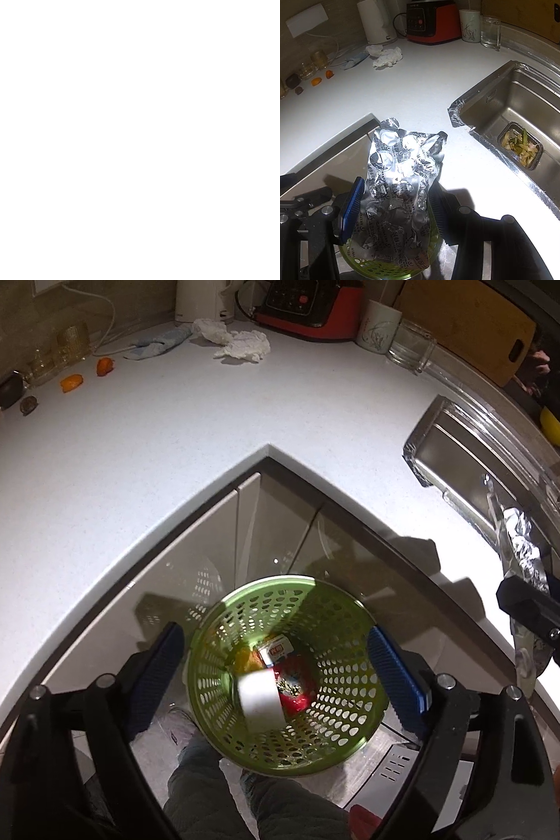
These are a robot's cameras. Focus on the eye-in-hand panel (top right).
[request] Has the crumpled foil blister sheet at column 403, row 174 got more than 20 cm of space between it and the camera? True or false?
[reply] False.
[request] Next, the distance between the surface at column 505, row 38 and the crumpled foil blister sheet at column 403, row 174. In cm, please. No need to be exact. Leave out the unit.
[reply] 67
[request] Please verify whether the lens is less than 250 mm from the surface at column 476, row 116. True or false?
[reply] False.
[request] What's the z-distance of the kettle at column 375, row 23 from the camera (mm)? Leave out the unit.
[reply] 529
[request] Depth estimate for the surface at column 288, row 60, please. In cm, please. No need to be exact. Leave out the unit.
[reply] 48
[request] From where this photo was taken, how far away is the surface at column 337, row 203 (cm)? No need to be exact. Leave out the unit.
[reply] 8
